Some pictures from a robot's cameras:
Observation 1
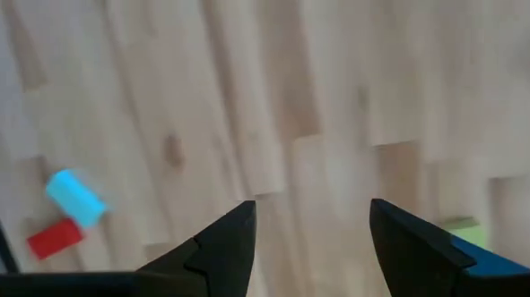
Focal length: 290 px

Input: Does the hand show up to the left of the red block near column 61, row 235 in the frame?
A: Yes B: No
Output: B
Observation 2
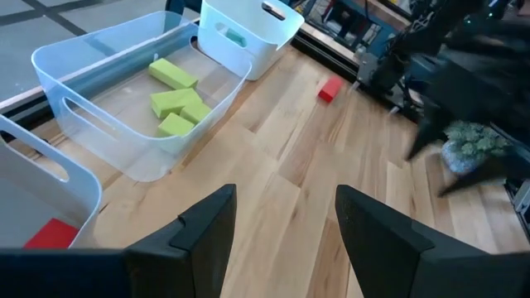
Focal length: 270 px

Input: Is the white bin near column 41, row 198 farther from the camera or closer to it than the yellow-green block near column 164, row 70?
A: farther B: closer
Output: B
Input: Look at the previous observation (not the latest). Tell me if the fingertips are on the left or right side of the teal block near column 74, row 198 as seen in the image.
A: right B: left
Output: A
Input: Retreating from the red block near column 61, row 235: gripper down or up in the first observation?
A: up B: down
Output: A
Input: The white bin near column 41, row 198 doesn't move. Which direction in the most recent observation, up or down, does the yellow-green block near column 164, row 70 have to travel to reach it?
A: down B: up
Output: A
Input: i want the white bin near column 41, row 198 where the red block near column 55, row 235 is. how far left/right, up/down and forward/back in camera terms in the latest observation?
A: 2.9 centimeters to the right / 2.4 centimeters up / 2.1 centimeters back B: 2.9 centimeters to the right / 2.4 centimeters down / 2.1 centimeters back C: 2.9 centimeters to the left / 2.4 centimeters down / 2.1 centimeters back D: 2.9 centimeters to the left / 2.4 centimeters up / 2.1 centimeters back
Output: B
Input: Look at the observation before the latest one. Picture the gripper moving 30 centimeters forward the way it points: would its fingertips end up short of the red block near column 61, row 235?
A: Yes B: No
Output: B
